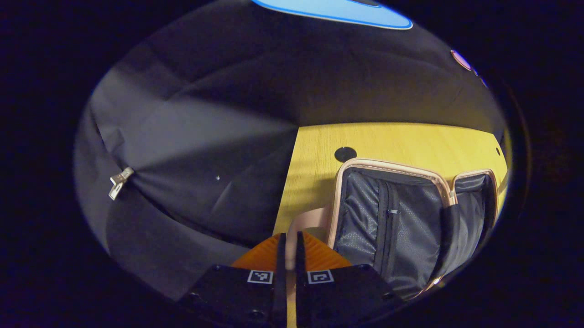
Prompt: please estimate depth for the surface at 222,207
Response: 0.36m

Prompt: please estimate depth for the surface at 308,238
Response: 0.11m

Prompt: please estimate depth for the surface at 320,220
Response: 0.16m

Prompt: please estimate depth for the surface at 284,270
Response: 0.07m

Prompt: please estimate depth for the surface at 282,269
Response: 0.07m

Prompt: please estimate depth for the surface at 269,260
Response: 0.08m

